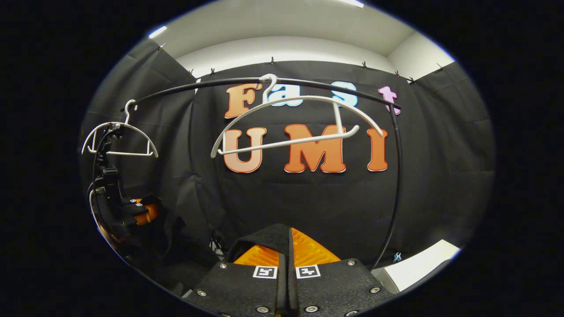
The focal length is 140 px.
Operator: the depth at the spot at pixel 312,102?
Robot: 87.7 centimeters or so.
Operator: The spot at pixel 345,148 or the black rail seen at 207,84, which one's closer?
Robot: The black rail seen at 207,84, by the look of it.
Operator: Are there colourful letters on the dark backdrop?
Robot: Yes, there are colourful letters on the dark backdrop.
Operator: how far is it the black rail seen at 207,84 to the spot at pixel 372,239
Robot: Close to 126.8 centimeters.
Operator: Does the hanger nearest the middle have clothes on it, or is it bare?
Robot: It's bare.
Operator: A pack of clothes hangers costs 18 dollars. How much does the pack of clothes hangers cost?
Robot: 18 dollars
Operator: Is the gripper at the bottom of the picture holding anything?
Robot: No, its jaws don't appear to be holding anything.
